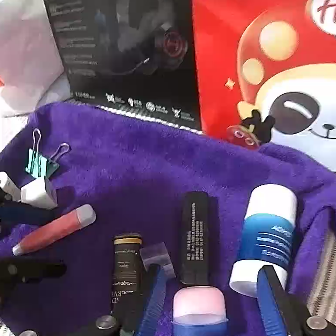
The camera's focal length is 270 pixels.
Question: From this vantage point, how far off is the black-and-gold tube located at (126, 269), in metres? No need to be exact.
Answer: 0.18 metres.

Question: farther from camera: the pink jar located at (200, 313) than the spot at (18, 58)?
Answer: No.

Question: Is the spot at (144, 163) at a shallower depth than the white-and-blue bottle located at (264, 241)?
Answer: No.

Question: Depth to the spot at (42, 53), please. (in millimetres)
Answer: 316 millimetres.

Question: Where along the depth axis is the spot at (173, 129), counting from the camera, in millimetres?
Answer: 236 millimetres.

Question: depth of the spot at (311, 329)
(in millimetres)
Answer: 60 millimetres.

